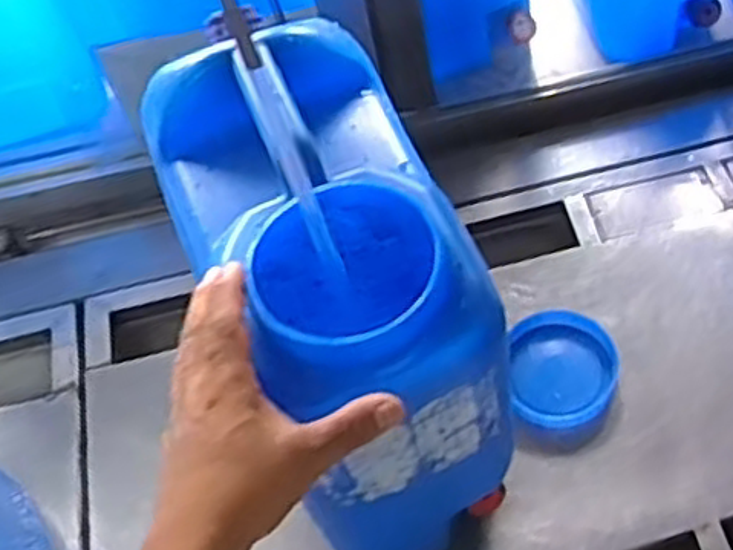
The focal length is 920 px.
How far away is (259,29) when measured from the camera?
0.663 m

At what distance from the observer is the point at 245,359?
518mm

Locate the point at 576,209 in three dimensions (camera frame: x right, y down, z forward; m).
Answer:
(0.231, -0.072, 0.993)

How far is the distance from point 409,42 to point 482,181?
0.174m

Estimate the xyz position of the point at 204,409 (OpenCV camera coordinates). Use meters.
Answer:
(-0.079, 0.068, 0.500)

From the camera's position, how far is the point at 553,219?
0.998 meters

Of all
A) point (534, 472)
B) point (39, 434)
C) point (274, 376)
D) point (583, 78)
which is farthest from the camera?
point (583, 78)

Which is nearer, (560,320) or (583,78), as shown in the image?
(560,320)

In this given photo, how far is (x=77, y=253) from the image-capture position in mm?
1108

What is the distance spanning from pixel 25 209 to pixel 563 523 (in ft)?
2.214

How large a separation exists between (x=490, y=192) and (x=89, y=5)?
0.448m

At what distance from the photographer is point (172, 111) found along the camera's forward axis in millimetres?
670

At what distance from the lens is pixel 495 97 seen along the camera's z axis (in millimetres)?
1121

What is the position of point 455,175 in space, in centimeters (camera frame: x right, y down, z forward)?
(10.2, -11.3, 104.6)

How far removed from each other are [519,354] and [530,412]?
6.1 cm

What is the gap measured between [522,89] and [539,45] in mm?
117

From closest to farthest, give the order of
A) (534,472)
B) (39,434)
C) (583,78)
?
(534,472) < (39,434) < (583,78)

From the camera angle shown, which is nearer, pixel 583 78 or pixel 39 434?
pixel 39 434

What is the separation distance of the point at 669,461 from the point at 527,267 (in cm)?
25.3

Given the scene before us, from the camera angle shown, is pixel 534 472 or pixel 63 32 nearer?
pixel 534 472

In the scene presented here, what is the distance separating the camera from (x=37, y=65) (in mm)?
1032

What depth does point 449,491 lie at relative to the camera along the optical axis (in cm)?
77.9

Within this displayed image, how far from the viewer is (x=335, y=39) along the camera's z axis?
0.662 m
